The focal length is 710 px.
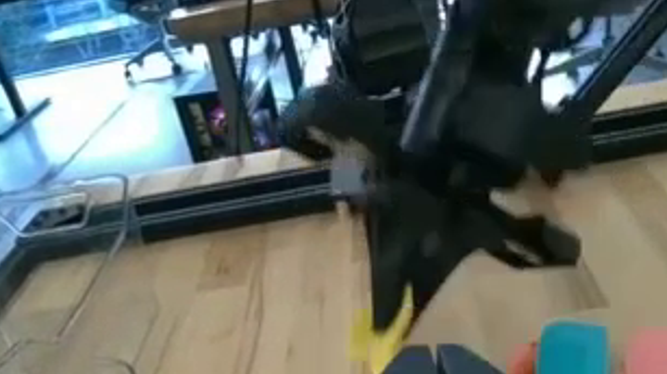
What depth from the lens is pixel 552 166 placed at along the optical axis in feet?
1.126

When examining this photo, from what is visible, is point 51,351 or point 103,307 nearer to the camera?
point 51,351

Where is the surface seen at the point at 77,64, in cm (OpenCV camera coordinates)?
(-151.0, -71.4, 433.0)

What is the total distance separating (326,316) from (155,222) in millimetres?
252

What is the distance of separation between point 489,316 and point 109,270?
361mm

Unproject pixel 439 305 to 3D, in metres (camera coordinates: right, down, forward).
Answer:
(0.076, 0.085, 0.494)

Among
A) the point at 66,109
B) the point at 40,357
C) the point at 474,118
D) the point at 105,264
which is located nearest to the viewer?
the point at 474,118

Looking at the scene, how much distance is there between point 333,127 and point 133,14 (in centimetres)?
397.1

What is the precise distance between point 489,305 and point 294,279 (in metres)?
0.167

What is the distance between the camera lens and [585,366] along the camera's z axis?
368 millimetres

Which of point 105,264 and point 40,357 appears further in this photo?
point 105,264

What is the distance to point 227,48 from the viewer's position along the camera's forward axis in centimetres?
190.7

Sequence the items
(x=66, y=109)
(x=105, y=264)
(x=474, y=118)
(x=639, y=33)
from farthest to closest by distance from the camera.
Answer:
(x=66, y=109)
(x=105, y=264)
(x=639, y=33)
(x=474, y=118)

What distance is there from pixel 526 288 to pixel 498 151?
7.09 inches

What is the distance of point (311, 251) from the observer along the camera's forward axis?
0.606 meters

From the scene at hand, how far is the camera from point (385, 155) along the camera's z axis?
0.361 metres

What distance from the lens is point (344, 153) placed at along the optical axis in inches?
14.88

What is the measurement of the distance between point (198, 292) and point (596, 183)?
1.164 ft

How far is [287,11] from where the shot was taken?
1.774 meters

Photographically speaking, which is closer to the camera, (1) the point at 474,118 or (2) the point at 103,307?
(1) the point at 474,118

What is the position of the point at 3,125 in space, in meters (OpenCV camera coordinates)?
(-1.875, -0.342, 4.151)

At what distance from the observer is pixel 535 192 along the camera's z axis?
61.6 cm

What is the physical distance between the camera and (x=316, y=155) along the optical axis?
1.303ft
